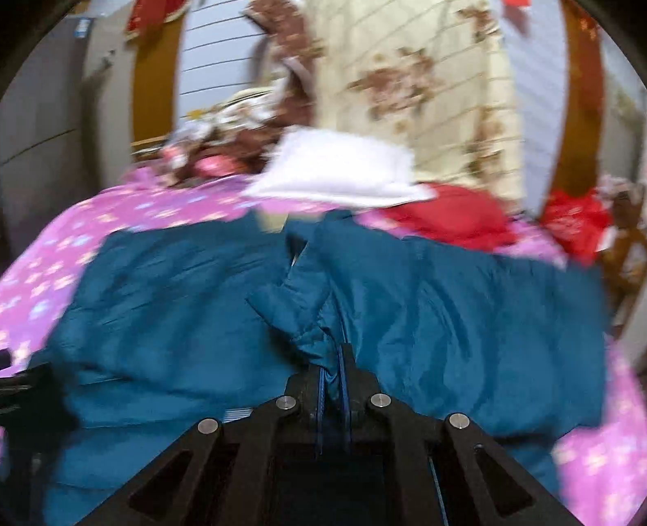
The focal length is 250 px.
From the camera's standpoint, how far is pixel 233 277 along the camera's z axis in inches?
9.28

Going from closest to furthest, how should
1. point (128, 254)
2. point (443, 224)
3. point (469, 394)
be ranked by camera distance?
point (469, 394) → point (128, 254) → point (443, 224)

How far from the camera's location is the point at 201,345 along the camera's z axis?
16.7 cm

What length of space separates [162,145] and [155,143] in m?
0.347

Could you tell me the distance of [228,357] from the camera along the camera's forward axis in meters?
0.162

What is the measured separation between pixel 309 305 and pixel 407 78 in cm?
88.1

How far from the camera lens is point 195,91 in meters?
0.846

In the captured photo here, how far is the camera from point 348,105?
0.731 meters

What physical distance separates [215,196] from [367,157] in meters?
0.404

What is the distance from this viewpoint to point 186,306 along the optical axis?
0.201 meters

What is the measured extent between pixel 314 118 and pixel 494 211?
636mm

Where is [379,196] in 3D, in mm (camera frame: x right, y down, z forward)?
(127, -152, 553)

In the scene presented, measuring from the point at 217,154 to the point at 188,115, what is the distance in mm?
454

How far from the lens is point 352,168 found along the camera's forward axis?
594 mm

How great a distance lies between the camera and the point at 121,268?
0.751ft

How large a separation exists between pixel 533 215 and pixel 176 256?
4.577 ft

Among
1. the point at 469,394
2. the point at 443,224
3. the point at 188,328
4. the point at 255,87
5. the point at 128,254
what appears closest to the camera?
the point at 469,394

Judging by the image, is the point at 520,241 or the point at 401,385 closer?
the point at 401,385

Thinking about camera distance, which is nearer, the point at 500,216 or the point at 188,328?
the point at 188,328

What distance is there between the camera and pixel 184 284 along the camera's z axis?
22.7cm

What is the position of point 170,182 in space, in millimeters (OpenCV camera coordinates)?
(-506, -282, 703)

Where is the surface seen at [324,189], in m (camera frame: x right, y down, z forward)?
(0.001, -0.171, 0.573)

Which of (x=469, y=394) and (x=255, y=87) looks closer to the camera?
(x=469, y=394)
